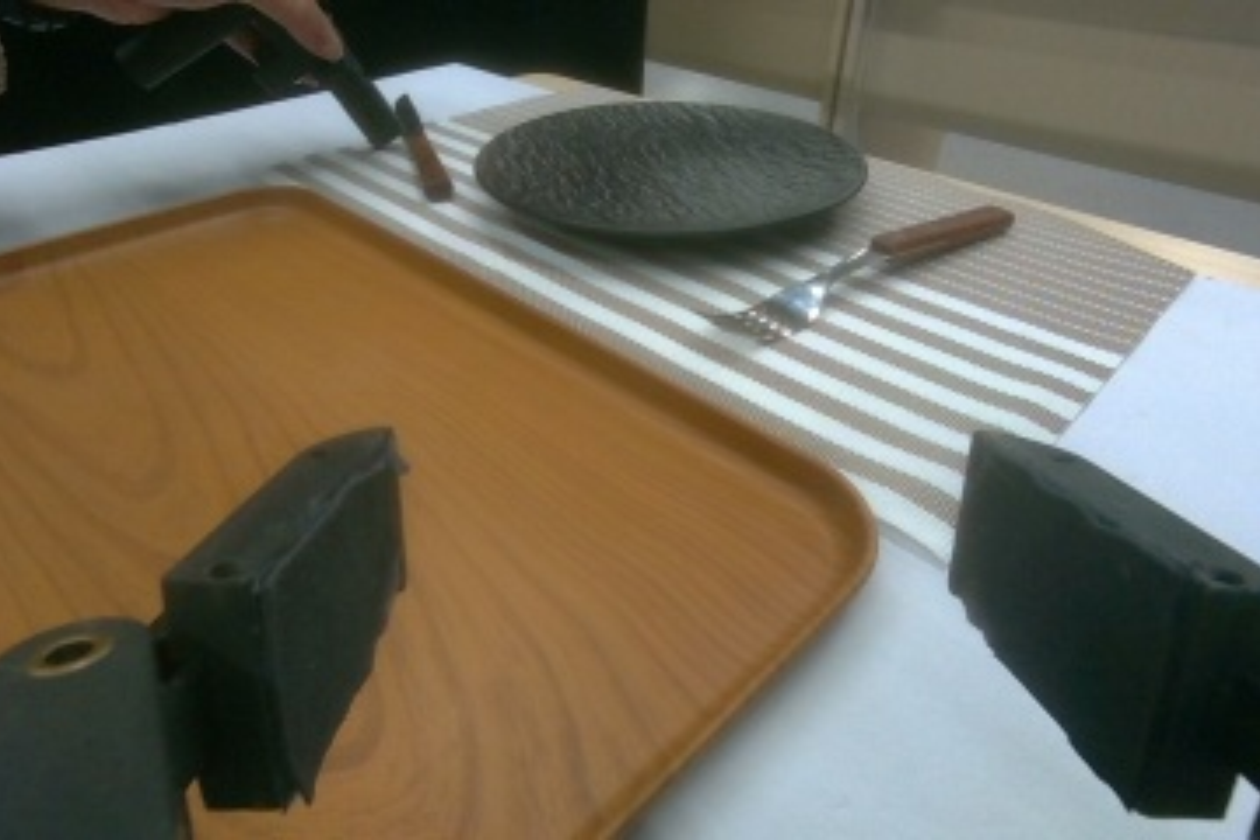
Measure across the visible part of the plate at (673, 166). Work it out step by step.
Actual size ≈ 20.4 cm
Edges: (478, 159), (866, 181)
Apparent size = √((866 − 478)² + (181 − 159)²) = 389 px
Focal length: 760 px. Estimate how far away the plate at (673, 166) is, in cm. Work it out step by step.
Depth = focal length × actual size ÷ apparent size = 760 × 20.4 ÷ 389 = 39.9 cm
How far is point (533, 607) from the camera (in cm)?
19.7
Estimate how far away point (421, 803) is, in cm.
15.7
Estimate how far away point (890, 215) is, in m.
0.406
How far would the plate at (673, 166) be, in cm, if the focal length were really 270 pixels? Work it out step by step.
Depth = focal length × actual size ÷ apparent size = 270 × 20.4 ÷ 389 = 14.2 cm
